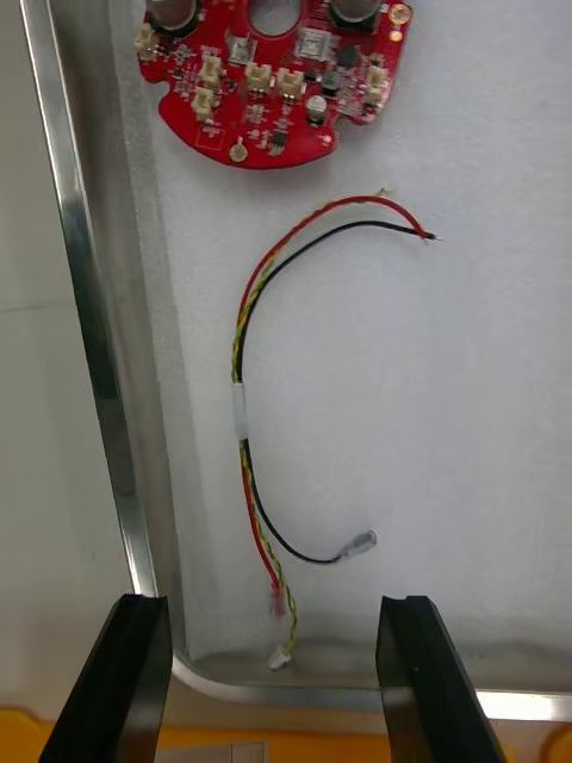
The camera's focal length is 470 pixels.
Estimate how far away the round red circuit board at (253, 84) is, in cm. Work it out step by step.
Physical span ≈ 7.8 cm
Endpoints: (167, 84), (392, 84)
Span in the image = 392 - 167 = 225 px
Depth = focal length × physical span / span in the image = 470 × 7.8 / 225 = 16.3 cm
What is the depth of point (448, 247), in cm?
17.3
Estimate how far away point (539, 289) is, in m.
0.17
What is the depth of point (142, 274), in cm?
19.4
